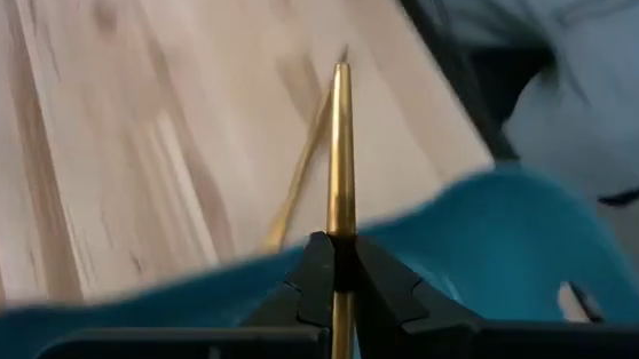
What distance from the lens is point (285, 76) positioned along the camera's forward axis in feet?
1.041

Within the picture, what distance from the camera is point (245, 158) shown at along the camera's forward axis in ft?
0.936

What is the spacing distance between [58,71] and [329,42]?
0.747 ft

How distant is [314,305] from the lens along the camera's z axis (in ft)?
0.209

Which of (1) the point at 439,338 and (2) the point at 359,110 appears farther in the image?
(2) the point at 359,110

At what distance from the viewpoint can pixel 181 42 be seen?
1.041 feet

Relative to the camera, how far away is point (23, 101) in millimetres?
281

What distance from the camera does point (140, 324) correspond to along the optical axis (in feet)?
0.728

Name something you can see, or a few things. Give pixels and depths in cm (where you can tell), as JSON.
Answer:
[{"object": "tan wooden utensil", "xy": [338, 151]}, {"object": "teal bin", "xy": [475, 224]}, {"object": "bare table", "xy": [110, 151], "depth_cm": 27.4}]

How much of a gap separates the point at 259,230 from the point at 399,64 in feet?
0.635

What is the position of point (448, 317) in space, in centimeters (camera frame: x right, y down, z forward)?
(2.1, 2.2, 6.0)

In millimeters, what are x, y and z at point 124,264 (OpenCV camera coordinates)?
(-134, 58, 246)

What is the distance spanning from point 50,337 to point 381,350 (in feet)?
0.813

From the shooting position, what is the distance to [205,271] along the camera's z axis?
0.250 metres

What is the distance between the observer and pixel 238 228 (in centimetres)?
26.5

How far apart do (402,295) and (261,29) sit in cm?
31.5

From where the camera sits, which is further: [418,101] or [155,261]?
[418,101]

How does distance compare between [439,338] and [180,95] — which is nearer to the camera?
[439,338]
